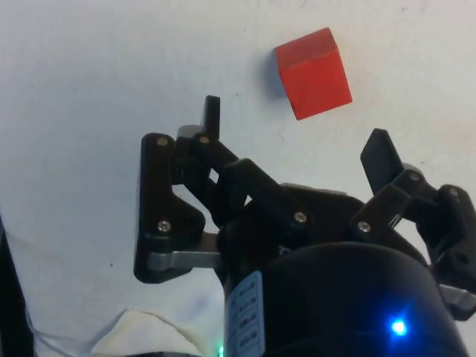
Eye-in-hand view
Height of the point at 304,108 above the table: 5.0 centimeters.
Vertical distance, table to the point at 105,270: 0.0 centimeters.
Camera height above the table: 39.3 centimeters.
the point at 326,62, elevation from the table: 5.1 centimeters.
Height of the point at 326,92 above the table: 5.0 centimeters.
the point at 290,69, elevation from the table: 5.0 centimeters.
